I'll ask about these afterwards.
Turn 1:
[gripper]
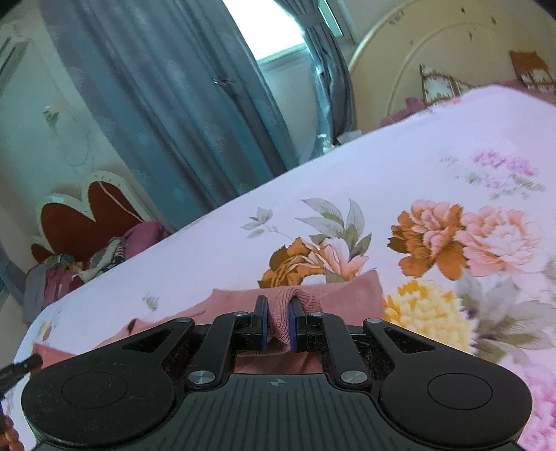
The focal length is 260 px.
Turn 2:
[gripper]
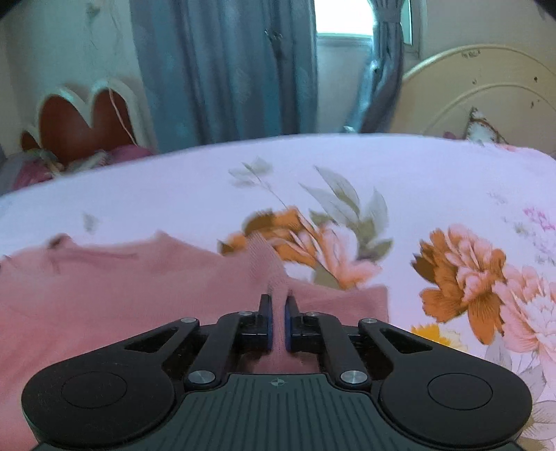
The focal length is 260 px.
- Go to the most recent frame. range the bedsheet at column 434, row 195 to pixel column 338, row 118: 1017 millimeters.
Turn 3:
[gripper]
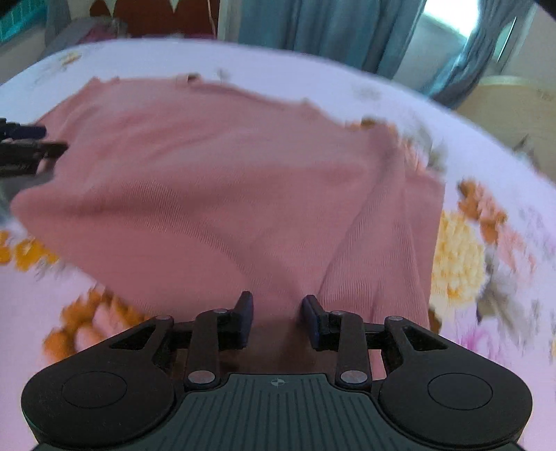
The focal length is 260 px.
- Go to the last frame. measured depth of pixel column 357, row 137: 271 millimeters.
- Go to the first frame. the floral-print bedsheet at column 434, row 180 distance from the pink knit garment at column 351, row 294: 203 millimeters.
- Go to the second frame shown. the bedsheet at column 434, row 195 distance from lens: 242 millimeters.
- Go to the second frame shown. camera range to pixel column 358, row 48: 904 millimeters.
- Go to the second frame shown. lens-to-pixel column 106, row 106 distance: 1104 millimeters.
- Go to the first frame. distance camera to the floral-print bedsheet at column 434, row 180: 296 millimeters.
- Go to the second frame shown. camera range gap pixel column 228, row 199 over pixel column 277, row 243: 50 millimeters.
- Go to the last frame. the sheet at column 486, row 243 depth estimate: 220 millimeters.
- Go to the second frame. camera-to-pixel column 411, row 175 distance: 274 millimeters.
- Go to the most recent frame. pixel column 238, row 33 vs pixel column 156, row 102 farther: Pixel column 238, row 33.
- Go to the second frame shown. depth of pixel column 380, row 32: 747 millimeters.
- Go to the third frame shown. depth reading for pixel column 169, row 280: 134 millimeters.
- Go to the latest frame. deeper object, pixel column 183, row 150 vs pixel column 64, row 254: Pixel column 183, row 150.
